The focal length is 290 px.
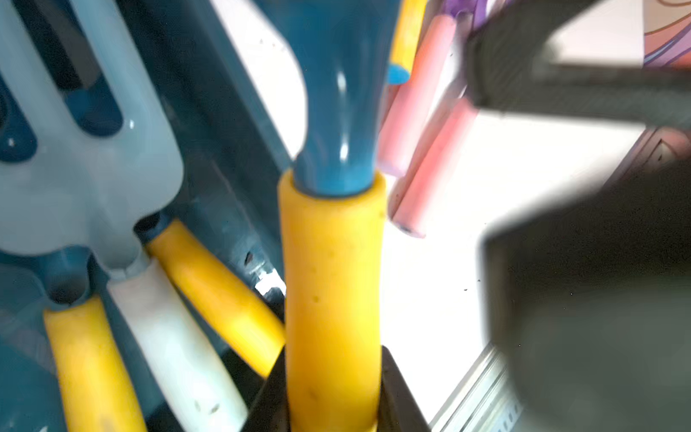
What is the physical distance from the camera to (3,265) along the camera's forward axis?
10.5 centimetres

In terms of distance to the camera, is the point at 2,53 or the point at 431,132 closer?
the point at 2,53

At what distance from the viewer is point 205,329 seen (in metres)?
0.150

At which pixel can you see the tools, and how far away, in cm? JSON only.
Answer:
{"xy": [54, 148], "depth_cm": 8.4}

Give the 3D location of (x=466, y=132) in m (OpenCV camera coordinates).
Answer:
(0.094, -0.062, 0.228)

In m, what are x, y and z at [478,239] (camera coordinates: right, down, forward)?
(0.120, 0.019, 0.269)

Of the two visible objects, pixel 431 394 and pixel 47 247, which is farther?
pixel 431 394

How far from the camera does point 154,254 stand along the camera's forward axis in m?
0.114

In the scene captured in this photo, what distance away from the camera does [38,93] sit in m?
0.080

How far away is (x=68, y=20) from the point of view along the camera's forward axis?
10.0 centimetres

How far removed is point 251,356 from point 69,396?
6.8 cm

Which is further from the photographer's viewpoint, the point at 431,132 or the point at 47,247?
the point at 431,132

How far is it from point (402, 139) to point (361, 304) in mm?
151

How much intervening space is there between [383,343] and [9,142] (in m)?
0.226

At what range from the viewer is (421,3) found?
0.165 m

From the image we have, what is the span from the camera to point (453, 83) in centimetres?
21.4

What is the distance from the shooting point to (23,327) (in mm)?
113

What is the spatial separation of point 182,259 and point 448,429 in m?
0.305
